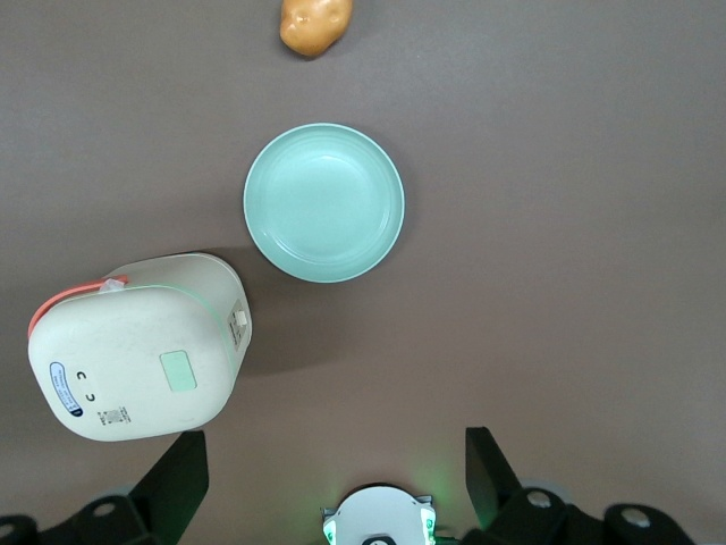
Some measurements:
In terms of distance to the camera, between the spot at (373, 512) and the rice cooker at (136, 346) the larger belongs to the spot at (373, 512).
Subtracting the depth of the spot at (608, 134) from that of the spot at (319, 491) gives 165 millimetres.
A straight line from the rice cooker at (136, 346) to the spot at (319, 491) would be 440 millimetres long.
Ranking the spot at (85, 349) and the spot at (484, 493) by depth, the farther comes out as the spot at (85, 349).
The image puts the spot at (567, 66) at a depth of 526 millimetres.
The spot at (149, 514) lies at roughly 104 millimetres from the camera.
